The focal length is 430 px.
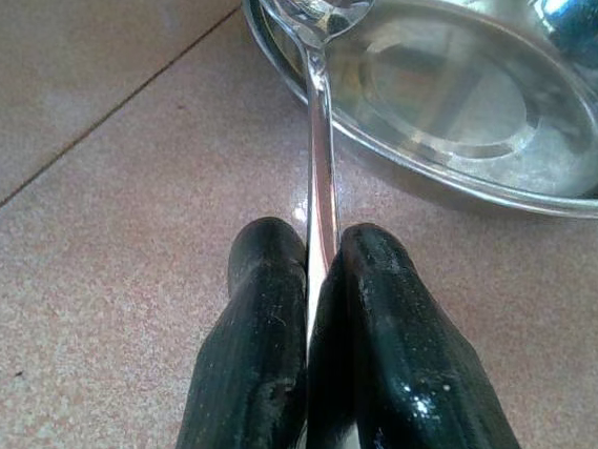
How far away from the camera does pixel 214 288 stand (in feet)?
0.385

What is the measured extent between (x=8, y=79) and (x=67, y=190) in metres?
0.056

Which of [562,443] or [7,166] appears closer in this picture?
[562,443]

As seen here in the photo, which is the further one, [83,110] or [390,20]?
[390,20]

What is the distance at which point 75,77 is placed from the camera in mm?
152

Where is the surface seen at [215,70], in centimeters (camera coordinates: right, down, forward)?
(-3.2, -5.9, 16.1)

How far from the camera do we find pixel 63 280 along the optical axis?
0.113 meters

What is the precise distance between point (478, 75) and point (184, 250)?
149 millimetres

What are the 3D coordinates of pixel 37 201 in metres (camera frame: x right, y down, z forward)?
(-0.078, -0.007, 0.124)

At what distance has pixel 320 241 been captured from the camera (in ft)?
0.317

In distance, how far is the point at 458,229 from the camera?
0.138 m

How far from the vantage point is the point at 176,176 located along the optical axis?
0.135 meters

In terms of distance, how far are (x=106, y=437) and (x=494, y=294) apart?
0.366ft

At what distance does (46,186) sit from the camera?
0.127m

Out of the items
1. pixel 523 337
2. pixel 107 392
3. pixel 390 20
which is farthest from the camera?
pixel 390 20

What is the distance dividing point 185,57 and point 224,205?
0.232ft

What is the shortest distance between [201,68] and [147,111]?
2.9 centimetres

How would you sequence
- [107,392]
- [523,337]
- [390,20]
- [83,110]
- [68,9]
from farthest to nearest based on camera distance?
[390,20]
[68,9]
[83,110]
[523,337]
[107,392]

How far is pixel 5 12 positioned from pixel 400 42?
0.540 feet

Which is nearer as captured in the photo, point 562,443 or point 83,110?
point 562,443

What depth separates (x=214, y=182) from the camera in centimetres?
13.6

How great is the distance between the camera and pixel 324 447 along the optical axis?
6.8 cm

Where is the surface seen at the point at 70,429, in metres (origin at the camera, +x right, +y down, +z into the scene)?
(-0.052, 0.047, 0.095)
